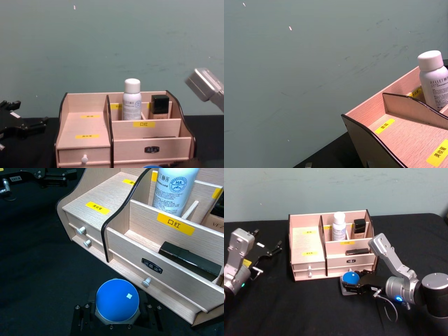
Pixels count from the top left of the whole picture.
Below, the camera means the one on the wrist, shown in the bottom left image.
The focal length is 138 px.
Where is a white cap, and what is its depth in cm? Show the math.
Location: (174, 189)
Opposite edges: (157, 180), (190, 192)
Span in the image = √((190 − 157)² + (192 − 180)²) = 35 px
Actual span ≈ 4.4 cm
Depth = focal length × actual span / span in the image = 138 × 4.4 / 35 = 17.3 cm
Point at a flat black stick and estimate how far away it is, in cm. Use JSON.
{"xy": [190, 260], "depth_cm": 18.2}
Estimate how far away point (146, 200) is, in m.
0.250
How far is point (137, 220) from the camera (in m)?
0.222
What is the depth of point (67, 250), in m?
0.297
